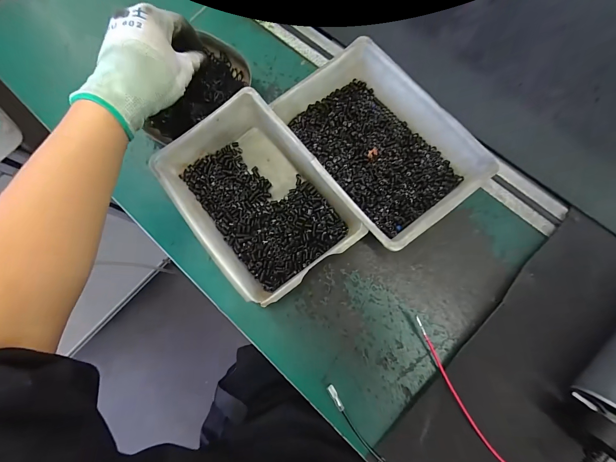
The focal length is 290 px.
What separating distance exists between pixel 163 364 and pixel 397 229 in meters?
1.054

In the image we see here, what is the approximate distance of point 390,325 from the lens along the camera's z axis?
0.307 metres

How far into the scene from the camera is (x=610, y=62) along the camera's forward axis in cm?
35.6

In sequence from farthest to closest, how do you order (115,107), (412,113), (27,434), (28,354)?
(412,113)
(115,107)
(28,354)
(27,434)

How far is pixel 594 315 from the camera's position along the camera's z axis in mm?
281

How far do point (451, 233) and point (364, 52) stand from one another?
0.740ft

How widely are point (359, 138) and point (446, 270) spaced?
17.9 centimetres

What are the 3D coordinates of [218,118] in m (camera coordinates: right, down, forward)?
(-0.098, -0.123, 0.315)

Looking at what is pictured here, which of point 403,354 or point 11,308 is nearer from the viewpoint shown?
point 11,308

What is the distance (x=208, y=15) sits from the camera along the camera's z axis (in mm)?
395

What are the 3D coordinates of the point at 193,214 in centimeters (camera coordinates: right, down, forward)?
(-12.1, -1.7, 30.5)

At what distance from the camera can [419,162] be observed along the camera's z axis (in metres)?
0.324

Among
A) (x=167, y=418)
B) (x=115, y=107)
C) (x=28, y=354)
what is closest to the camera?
(x=28, y=354)

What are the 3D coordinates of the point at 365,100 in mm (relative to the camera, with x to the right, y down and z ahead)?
(71, -160, 354)

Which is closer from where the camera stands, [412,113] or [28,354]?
[28,354]

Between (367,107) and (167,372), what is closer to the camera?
(367,107)

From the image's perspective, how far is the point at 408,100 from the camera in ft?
1.041

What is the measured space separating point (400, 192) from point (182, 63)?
0.271 m

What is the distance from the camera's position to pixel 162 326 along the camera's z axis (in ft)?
3.380

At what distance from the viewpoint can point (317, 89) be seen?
1.089 ft

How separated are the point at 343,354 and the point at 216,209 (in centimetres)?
21.2

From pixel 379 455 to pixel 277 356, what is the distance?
0.135 meters

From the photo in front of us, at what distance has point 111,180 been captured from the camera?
0.891 ft
